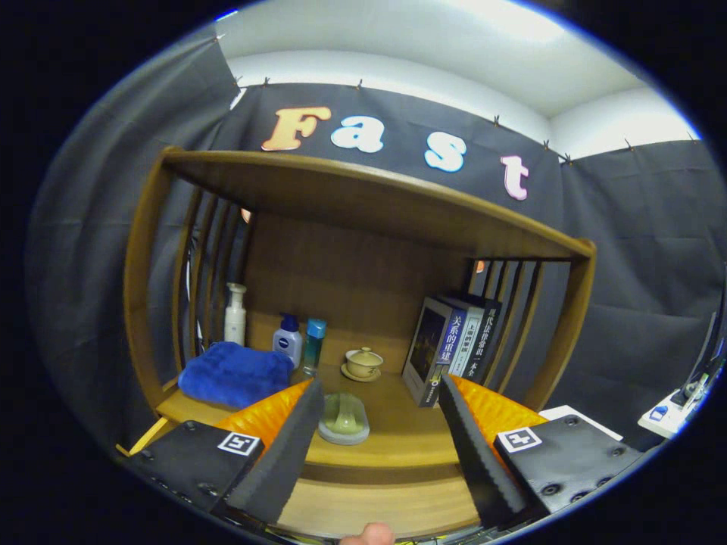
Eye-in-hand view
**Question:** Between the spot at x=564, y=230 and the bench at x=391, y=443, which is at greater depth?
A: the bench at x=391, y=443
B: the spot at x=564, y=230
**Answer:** B

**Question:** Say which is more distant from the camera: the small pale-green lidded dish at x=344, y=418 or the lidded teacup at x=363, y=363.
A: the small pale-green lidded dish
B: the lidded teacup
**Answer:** B

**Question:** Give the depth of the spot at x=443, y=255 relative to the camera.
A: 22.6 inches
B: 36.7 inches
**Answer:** A

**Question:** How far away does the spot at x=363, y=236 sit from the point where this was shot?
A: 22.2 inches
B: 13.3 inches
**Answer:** A

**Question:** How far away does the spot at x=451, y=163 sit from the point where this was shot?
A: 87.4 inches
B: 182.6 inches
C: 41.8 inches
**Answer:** C

